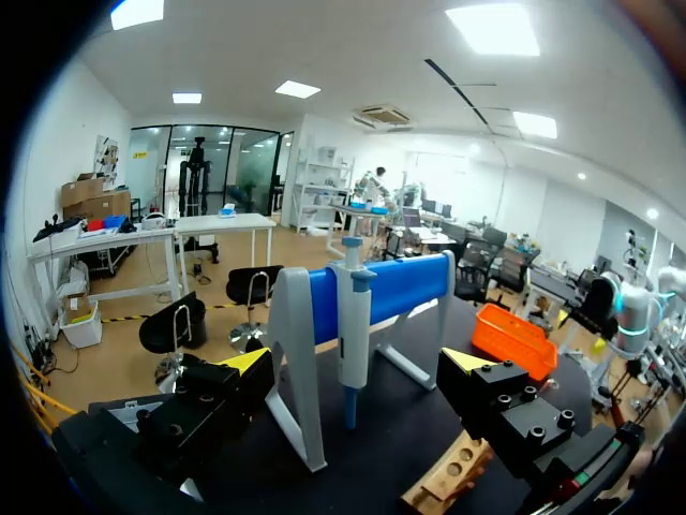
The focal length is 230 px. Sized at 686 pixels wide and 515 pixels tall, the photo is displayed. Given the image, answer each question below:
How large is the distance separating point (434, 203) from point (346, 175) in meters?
2.442

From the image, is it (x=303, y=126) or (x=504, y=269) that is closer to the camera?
(x=504, y=269)

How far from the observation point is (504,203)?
4240mm

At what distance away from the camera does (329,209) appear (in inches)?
188.18

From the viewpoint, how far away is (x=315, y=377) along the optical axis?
197 mm

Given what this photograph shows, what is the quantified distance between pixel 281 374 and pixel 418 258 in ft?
1.065

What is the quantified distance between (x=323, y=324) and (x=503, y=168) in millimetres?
5709

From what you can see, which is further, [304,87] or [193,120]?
[193,120]

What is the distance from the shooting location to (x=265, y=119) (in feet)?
14.189

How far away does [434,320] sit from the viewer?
67.6 centimetres

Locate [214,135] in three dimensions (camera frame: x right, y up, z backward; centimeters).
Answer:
(-322.8, 308.0, -386.5)

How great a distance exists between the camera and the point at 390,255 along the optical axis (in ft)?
8.176

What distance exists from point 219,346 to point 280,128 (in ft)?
17.434

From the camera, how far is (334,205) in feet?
11.724

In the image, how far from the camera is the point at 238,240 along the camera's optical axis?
11.107ft

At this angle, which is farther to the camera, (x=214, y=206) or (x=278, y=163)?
(x=278, y=163)

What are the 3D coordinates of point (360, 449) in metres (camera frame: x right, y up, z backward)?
(0.010, -0.277, -0.270)
